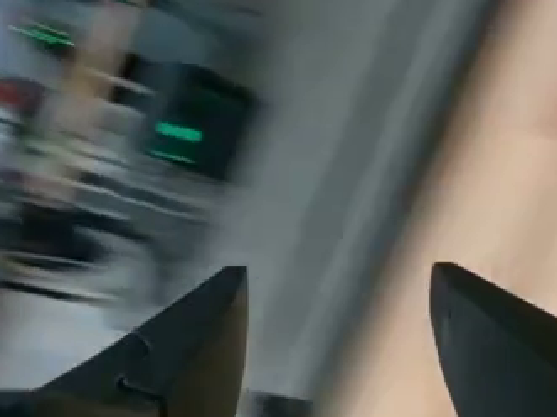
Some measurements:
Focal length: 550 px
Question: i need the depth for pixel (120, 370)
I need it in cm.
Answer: 6.6 centimetres.

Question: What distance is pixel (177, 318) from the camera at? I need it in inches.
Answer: 3.2 inches.

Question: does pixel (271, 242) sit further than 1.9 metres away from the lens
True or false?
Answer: True.

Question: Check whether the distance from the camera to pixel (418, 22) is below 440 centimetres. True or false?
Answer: True.

